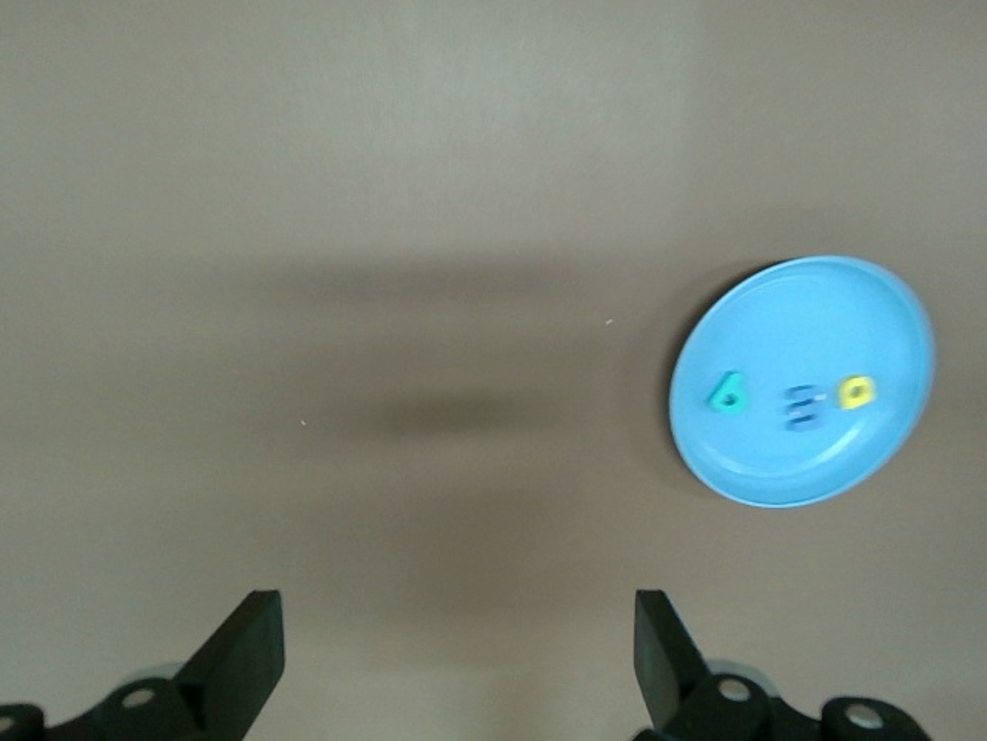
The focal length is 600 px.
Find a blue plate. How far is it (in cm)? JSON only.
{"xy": [804, 377], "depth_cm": 45.3}
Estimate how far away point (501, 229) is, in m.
0.406
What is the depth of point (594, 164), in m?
0.397
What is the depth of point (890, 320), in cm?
43.6
